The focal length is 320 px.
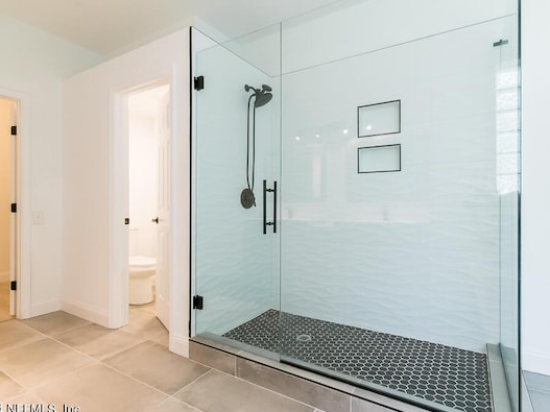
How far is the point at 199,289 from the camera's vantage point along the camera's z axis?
7.72ft

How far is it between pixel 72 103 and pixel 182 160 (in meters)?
1.66

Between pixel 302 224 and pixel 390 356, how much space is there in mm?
1231

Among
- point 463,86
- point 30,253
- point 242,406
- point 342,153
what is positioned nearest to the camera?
point 242,406

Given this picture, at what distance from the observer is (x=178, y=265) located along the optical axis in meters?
2.35

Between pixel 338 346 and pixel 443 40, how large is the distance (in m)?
2.30

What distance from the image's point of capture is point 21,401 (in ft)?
5.87

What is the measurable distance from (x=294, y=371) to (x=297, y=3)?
9.16 feet

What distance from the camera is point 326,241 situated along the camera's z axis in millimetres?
2706

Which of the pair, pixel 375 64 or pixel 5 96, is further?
pixel 5 96

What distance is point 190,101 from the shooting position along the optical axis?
232 centimetres

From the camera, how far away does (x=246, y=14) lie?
2842mm

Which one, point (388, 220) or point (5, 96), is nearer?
point (388, 220)

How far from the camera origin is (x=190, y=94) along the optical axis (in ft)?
7.63

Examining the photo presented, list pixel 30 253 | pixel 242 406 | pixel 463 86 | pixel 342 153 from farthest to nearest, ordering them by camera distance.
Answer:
1. pixel 30 253
2. pixel 342 153
3. pixel 463 86
4. pixel 242 406

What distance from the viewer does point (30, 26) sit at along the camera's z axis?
3127 mm

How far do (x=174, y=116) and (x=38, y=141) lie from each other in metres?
1.69

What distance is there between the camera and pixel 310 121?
8.92ft

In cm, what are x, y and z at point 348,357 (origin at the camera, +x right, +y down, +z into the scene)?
(47, 96, 197)

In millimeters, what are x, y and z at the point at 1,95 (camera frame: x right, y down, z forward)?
(-2386, -971, 2957)

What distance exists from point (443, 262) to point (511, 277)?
24.6 inches

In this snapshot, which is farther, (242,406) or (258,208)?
(258,208)

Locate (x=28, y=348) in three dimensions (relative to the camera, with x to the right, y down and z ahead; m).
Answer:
(-1.77, 1.04, 2.42)
